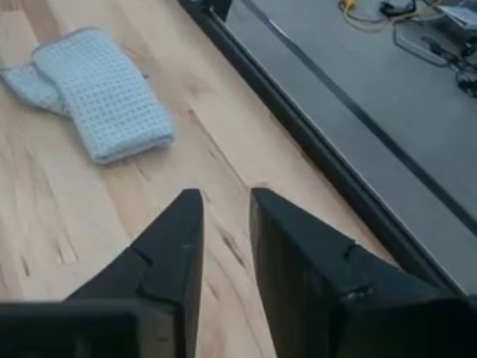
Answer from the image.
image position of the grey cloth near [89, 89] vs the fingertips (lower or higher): higher
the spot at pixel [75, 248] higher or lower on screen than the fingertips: lower
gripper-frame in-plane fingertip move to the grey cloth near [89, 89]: 10.0 centimetres left, then 6.6 centimetres down
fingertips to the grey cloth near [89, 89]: 35.1 centimetres
